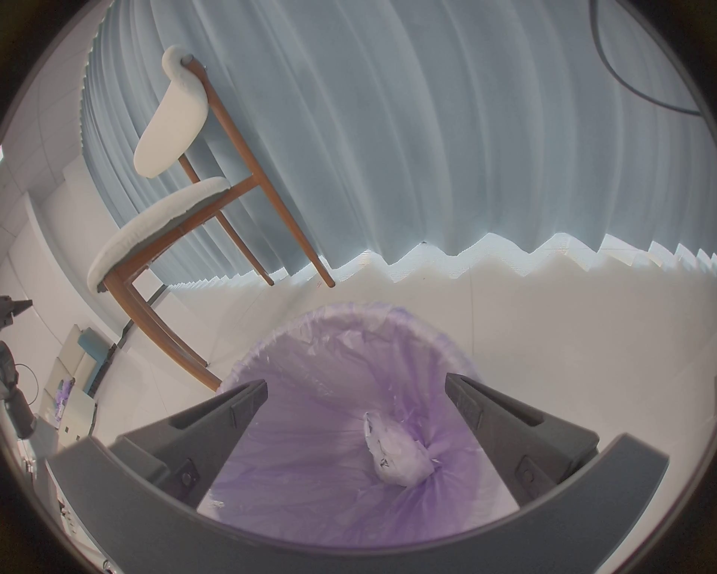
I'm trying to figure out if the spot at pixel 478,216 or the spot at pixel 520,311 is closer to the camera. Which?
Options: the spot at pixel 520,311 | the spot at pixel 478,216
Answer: the spot at pixel 520,311
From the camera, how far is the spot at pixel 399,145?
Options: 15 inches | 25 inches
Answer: 15 inches
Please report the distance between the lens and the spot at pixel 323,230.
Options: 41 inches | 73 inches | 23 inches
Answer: 23 inches
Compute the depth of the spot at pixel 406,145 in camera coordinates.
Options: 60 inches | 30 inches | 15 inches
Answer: 15 inches
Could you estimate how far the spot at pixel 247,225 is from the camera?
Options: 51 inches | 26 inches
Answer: 26 inches
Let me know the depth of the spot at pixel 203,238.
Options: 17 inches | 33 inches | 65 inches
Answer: 33 inches
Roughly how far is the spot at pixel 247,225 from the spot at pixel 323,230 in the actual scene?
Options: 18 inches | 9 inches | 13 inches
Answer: 13 inches
